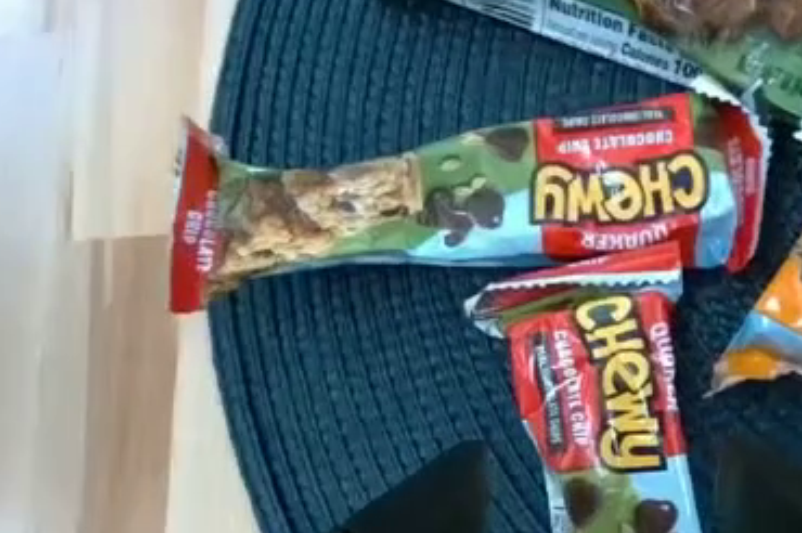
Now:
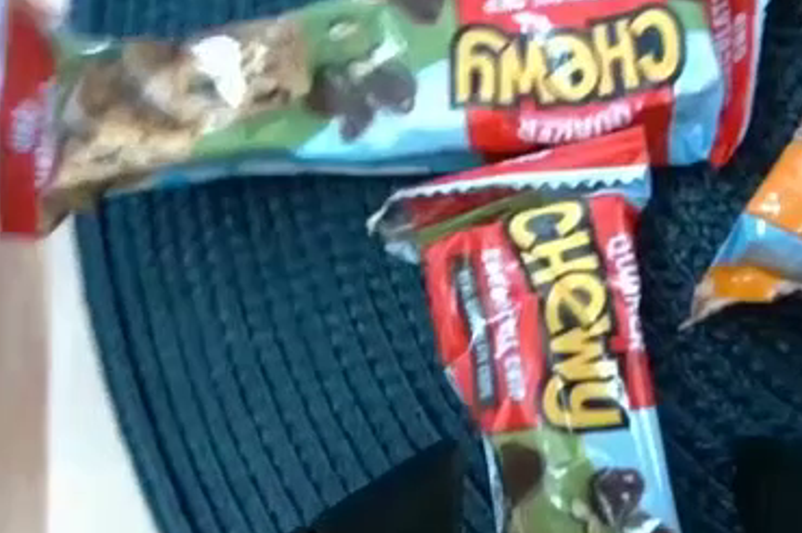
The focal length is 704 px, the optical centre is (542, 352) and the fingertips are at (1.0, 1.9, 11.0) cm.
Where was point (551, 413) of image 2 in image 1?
[606, 457]
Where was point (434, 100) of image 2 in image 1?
[518, 217]
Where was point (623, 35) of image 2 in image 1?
[662, 173]
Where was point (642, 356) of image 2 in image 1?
[676, 415]
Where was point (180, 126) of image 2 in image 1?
[322, 231]
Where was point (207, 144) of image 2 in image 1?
[342, 244]
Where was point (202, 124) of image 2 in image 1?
[340, 230]
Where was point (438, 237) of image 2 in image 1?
[520, 320]
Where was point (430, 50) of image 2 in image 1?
[515, 181]
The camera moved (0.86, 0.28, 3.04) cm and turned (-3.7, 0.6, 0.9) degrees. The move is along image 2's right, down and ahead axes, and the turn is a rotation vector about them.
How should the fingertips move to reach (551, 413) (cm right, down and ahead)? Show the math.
Same point in image 1: (606, 457)
Lens distortion: small
Without the rotation = (606, 457) rotated by (3.7, -0.6, -0.9) degrees = (599, 410)
Parallax in x = 599 − 551 = 48 px
Pixels from centre = 599 − 542 = 57 px
Depth = (focal length × move right − pixels from centre × move ahead) / parallax = (704 × 0.86 − 57 × 3.04) / 48 = (605.44 − 173.28) / 48 = 432.16 / 48 = 9.0 cm
Right of the camera = (x − centre x) × depth / focal length = (551 − 542) × 9.0 / 704 = 0.1 cm
Down from the camera = (y − centre y) × depth / focal length = (413 − 352) × 9.0 / 704 = 0.8 cm
Offset = (right, down, depth) − fingertips = (0.1, 0.8, 9.0) − (1.0, 1.9, 11.0) = (-0.9, -1.1, -2.0) cm
Between the fingers? maybe
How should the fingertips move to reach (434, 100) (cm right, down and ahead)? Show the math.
Same point in image 1: (518, 217)
Lens distortion: small
Without the rotation = (518, 217) rotated by (3.7, -0.6, -0.9) degrees = (508, 170)
Parallax in x = 508 − 434 = 74 px
Pixels from centre = 508 − 542 = -34 px
Depth = (focal length × move right − pixels from centre × move ahead) / parallax = (704 × 0.86 − (-34) × 3.04) / 74 = (605.44 − (-103.36)) / 74 = 708.8 / 74 = 9.6 cm
Right of the camera = (x − centre x) × depth / focal length = (434 − 542) × 9.6 / 704 = -1.5 cm
Down from the camera = (y − centre y) × depth / focal length = (100 − 352) × 9.6 / 704 = -3.4 cm
Offset = (right, down, depth) − fingertips = (-1.5, -3.4, 9.6) − (1.0, 1.9, 11.0) = (-2.5, -5.3, -1.4) cm
Between the fingers? no
